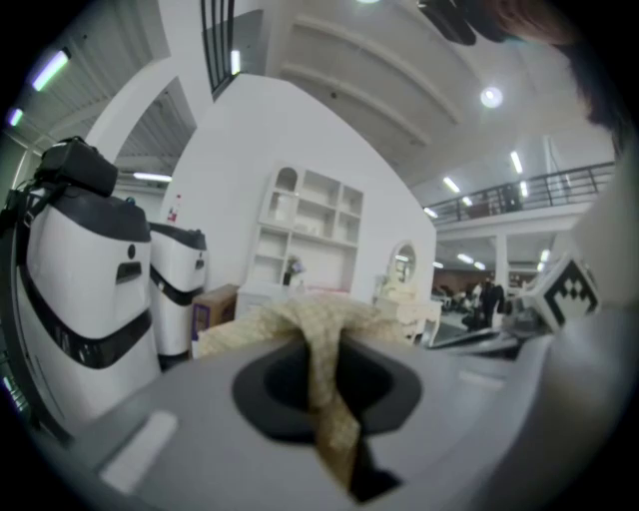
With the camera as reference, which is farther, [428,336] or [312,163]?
[428,336]

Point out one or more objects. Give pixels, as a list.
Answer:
- clothing [290,319]

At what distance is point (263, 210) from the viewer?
3.852ft

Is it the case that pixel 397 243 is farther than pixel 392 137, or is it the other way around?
pixel 392 137

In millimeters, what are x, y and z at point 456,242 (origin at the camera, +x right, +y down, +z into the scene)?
(4549, -448, 3985)

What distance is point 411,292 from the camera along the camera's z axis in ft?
6.429

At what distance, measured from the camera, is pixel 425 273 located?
222.1cm

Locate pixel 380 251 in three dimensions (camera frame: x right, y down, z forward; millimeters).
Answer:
(791, -58, 1876)

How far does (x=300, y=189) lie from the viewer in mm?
1283

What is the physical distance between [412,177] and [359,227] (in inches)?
226.96

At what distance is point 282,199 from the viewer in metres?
1.284

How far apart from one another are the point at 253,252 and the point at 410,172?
257.66 inches

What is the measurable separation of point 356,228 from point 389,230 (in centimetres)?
69.8

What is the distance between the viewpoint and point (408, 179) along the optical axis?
5.328m

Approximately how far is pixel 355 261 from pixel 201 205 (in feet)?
5.303

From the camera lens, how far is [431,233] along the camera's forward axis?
2328 mm

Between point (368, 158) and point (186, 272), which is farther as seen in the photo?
point (368, 158)

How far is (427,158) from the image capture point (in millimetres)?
4157
